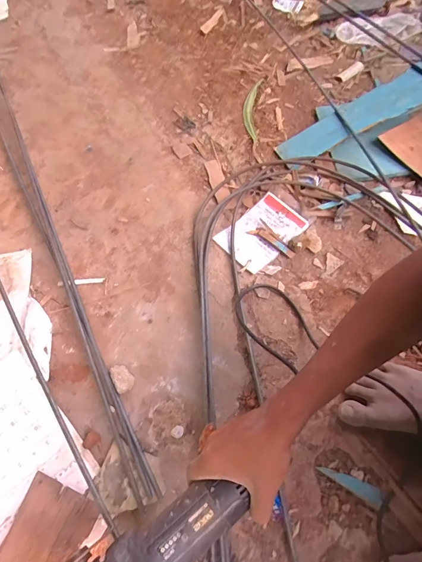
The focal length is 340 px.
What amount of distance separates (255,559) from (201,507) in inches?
6.93

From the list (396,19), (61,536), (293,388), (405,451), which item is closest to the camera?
(293,388)

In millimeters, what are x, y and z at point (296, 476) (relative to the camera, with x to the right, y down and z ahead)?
(122, 280, 486)

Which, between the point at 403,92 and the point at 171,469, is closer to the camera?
the point at 171,469

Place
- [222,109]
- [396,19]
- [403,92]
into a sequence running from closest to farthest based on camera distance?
1. [403,92]
2. [222,109]
3. [396,19]

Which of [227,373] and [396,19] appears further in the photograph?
[396,19]

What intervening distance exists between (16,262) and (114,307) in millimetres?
224

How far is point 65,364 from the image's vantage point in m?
0.570

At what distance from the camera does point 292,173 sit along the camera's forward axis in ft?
2.340

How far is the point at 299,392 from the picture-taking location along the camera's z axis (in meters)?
0.343

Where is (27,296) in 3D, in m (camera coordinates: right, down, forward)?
(-0.330, 0.028, 0.611)

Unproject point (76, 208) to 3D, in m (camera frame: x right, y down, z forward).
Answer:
(-0.276, -0.149, 0.701)

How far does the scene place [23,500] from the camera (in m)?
0.489

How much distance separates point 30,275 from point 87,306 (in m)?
0.132

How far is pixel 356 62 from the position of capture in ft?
2.817

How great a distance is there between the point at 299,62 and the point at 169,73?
33.4 centimetres

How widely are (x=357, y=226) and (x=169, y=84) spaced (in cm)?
59.5

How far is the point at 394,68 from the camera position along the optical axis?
84.2cm

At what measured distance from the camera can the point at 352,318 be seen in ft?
1.172

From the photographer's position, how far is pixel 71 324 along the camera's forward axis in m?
0.605

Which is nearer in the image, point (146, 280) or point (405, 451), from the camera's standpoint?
point (405, 451)

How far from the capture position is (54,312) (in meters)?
0.612

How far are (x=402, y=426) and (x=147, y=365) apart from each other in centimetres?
39.8
